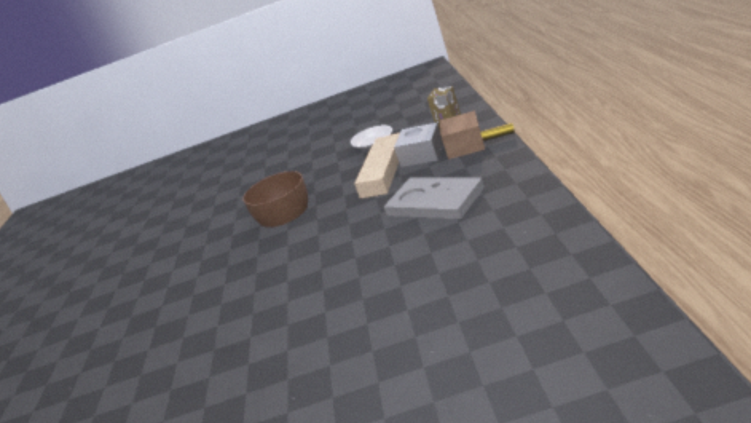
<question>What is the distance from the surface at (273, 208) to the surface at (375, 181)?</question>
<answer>7 inches</answer>
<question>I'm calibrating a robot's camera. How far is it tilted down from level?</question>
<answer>28°</answer>
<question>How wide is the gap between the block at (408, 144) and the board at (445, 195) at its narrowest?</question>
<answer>3 inches</answer>
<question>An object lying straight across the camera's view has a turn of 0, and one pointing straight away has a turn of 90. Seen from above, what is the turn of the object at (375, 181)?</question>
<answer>78°</answer>
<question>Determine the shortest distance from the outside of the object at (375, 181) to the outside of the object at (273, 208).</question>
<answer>4 inches</answer>
